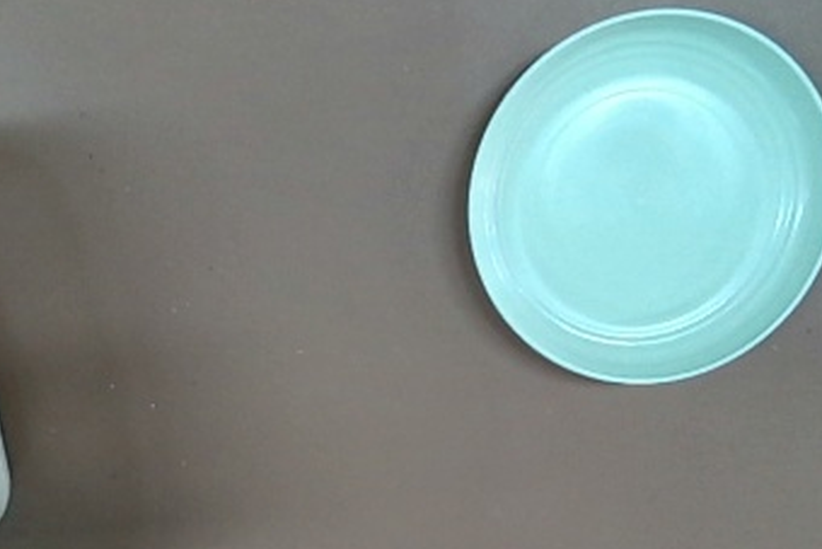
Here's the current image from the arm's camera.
Was the camera aimed too far right to have the green plate at (656, 180) centred?
No

If the gripper is at the image centre, which way, right or left, must it move in the image to reach the green plate at (656, 180)?
Right

